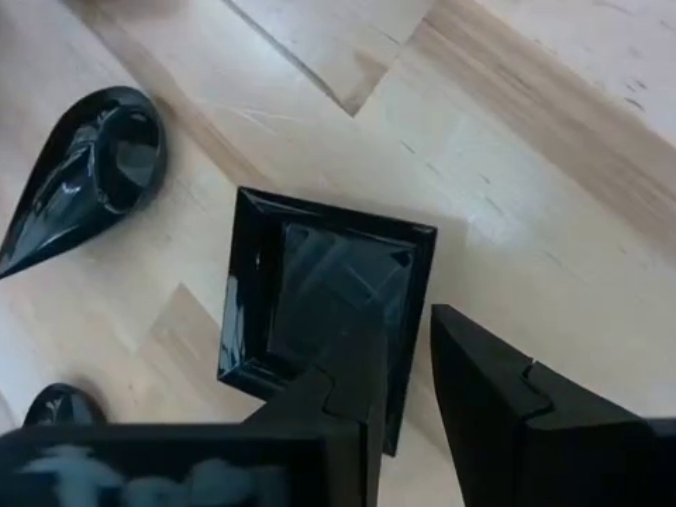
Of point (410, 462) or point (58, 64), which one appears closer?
point (410, 462)

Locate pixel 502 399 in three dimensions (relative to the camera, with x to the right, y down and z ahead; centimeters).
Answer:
(2.4, 2.1, 6.6)

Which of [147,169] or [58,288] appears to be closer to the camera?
[147,169]

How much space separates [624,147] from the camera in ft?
0.324

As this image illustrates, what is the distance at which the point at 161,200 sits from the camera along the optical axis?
0.573 feet

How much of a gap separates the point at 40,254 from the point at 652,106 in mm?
201

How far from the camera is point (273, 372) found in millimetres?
154

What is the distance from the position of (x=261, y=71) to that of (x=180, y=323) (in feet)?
0.311

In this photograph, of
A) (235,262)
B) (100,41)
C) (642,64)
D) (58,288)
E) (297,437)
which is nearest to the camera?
(297,437)

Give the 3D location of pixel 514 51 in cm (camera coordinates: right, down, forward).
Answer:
(4.3, -5.0, 10.9)

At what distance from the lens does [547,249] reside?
0.109 m

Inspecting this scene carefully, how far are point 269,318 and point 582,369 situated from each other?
93 millimetres

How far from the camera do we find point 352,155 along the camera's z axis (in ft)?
0.438

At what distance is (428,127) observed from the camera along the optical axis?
12.1 cm

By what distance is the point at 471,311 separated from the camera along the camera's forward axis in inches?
4.74

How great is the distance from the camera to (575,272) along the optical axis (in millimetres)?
106

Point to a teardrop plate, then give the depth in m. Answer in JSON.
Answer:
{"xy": [79, 178], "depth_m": 0.173}

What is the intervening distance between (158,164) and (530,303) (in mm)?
131

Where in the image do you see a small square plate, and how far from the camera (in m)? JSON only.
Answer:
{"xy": [320, 295], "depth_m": 0.142}
